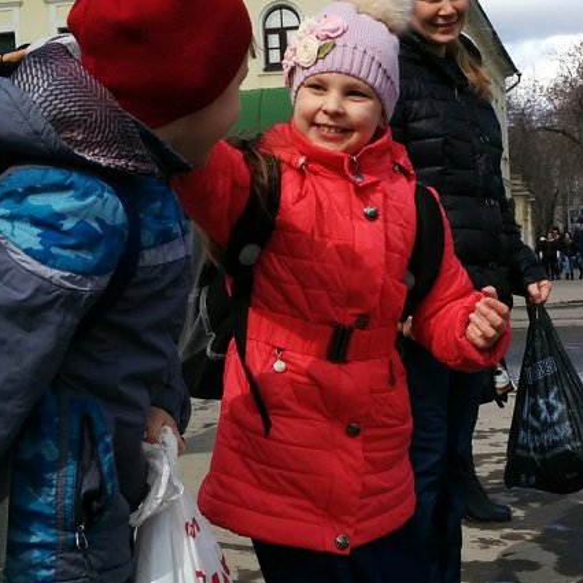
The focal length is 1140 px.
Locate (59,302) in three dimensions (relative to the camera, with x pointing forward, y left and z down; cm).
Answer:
(151, 30, 1)

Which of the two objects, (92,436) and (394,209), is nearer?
(92,436)

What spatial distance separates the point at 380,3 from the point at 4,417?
61.9 inches

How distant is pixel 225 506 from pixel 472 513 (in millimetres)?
2825

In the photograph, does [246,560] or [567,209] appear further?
[567,209]

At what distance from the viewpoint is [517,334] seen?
582 inches

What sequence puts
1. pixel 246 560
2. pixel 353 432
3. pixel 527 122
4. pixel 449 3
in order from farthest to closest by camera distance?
pixel 527 122
pixel 246 560
pixel 449 3
pixel 353 432

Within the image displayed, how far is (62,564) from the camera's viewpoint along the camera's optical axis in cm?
158

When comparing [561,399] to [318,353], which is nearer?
[318,353]

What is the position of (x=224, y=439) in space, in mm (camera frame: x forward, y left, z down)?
(2353, 138, 305)

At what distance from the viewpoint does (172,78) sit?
168 cm

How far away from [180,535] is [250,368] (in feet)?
1.88

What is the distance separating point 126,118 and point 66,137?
4.1 inches

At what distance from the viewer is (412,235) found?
2.47 meters

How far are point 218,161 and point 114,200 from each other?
600mm

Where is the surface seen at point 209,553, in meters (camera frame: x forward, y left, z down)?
(1.82, 0.13, 0.42)

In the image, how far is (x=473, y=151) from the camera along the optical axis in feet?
11.0

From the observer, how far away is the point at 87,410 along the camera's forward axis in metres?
1.61

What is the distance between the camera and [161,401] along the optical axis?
1.93 metres

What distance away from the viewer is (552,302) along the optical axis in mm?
20949

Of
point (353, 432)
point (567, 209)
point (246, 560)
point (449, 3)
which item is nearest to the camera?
point (353, 432)

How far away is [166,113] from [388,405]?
0.89 meters

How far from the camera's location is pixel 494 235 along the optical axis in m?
3.46
